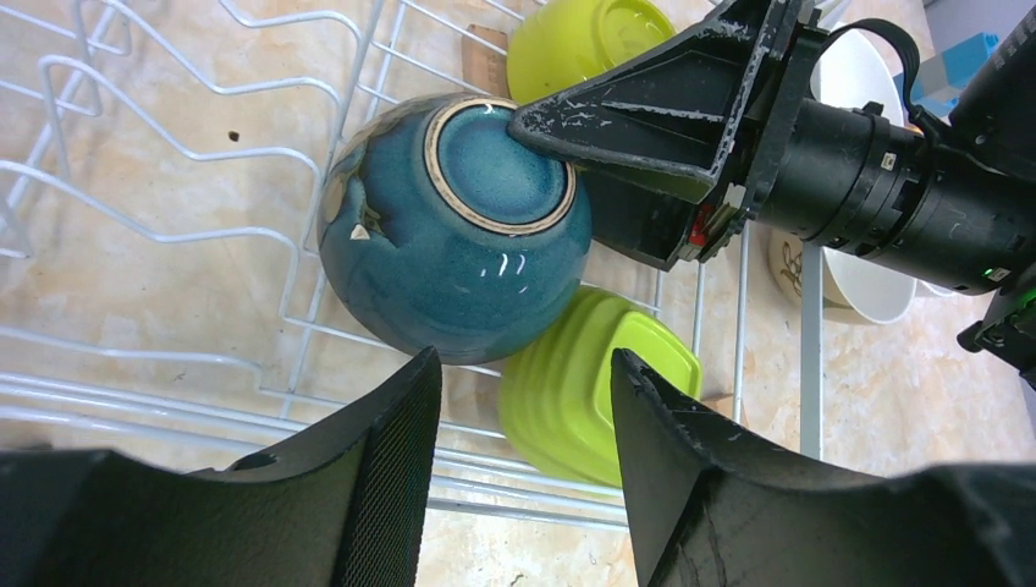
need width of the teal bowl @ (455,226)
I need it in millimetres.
For the teal bowl @ (455,226), the width is 103 mm.
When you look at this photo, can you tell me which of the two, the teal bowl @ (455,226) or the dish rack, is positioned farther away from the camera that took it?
Between the teal bowl @ (455,226) and the dish rack, the object deeper in the scene is the dish rack.
